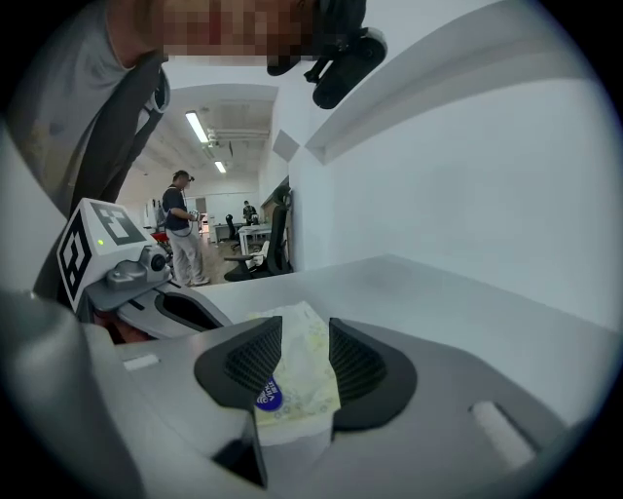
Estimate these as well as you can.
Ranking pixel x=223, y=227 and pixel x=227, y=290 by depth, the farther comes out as pixel x=223, y=227.
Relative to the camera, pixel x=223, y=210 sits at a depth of 487.9 cm.
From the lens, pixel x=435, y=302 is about 26.3 cm away.
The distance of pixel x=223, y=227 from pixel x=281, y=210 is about 473.3 cm.
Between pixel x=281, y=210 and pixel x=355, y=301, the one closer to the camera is pixel x=355, y=301.
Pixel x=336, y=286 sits 39.8 cm from the camera.
